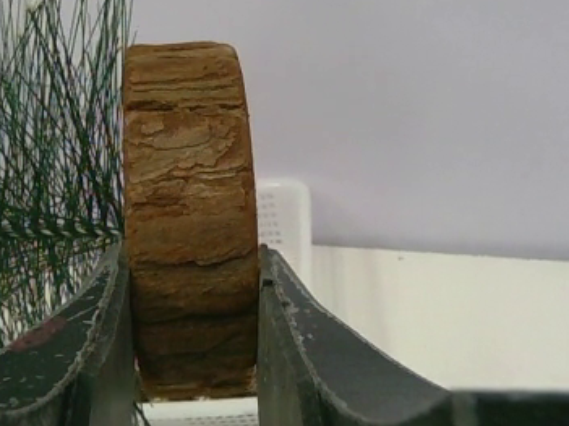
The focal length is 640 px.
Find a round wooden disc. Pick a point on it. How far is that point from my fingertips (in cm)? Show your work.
Where the fingertips would meet: at (202, 261), depth ≈ 14.9 cm
Round wooden disc: at (192, 219), depth ≈ 12.4 cm
Ahead = object depth - fingertip depth = 12.4 - 14.9 = -2.5 cm
Right of the fingertips ≈ -0.2 cm
Down from the fingertips ≈ -1.2 cm
Distance = √(ahead² + right² + down²) = √((-2.5)² + (-0.2)² + (-1.2)²) = 2.8 cm
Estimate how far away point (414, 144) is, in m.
0.740
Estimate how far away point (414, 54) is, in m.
0.675
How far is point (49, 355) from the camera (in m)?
0.085
